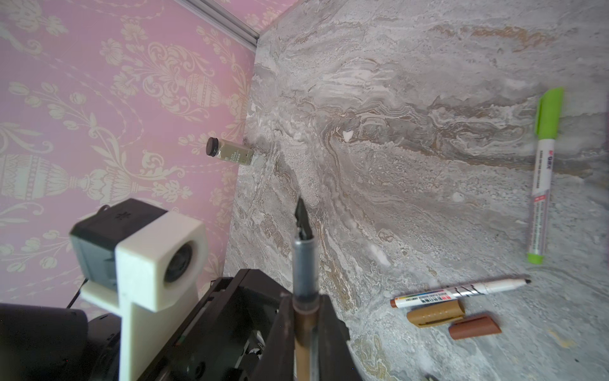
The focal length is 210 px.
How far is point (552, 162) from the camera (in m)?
0.18
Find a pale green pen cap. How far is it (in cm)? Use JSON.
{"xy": [550, 102], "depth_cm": 18.5}
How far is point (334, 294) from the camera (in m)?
0.33
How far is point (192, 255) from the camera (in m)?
0.11
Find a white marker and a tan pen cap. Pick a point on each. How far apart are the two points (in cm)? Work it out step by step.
White marker: at (489, 287), depth ≈ 19.9 cm
Tan pen cap: at (438, 314), depth ≈ 22.2 cm
Offset in the image plane ≈ 4.9 cm
Depth offset = 22.2 − 19.9 = 2.3 cm
Straight-line distance = √(offset in the image plane² + depth offset²) = √(4.9² + 2.3²) = 5.4 cm
